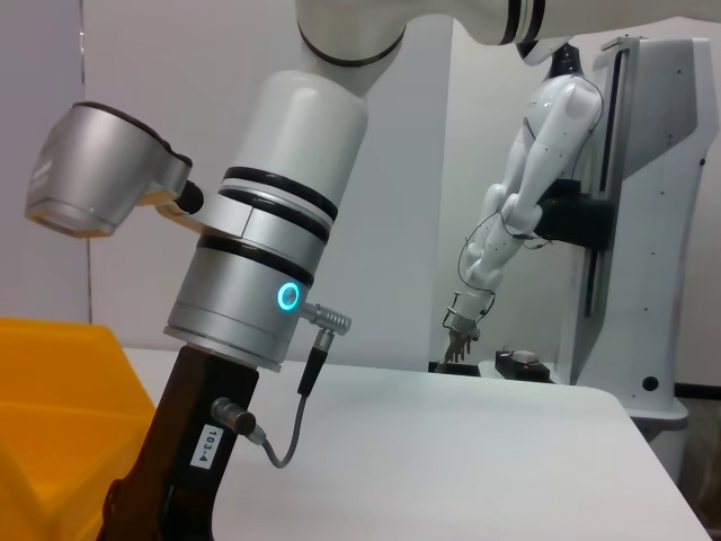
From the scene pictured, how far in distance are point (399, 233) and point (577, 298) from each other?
1386 mm

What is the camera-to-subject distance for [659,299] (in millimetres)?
1908

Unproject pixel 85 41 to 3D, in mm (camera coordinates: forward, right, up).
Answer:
(747, -289, 251)

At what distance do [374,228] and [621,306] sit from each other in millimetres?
1378

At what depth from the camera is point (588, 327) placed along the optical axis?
6.516ft

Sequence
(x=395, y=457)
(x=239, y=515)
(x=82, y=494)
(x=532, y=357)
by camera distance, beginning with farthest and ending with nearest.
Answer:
(x=532, y=357)
(x=395, y=457)
(x=239, y=515)
(x=82, y=494)

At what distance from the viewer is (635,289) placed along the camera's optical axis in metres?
1.909

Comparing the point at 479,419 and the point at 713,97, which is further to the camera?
the point at 713,97

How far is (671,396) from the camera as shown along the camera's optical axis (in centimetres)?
197.4

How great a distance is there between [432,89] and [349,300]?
0.248 meters

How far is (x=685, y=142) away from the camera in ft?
5.913

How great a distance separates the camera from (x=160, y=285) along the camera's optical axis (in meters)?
0.803

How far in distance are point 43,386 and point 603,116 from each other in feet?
5.711

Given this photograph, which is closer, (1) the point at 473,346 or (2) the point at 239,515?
(2) the point at 239,515

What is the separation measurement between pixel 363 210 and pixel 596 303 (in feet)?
4.539

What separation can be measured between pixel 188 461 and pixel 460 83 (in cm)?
229.7

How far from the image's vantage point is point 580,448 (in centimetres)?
60.1

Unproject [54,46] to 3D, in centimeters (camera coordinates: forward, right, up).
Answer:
(72.4, -31.2, 23.7)

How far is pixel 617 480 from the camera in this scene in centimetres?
54.6

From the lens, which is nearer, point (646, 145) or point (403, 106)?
point (403, 106)

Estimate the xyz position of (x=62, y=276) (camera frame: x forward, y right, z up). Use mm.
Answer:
(788, -331, -4)

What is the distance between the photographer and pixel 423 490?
1.697 ft

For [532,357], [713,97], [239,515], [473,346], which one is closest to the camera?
[239,515]
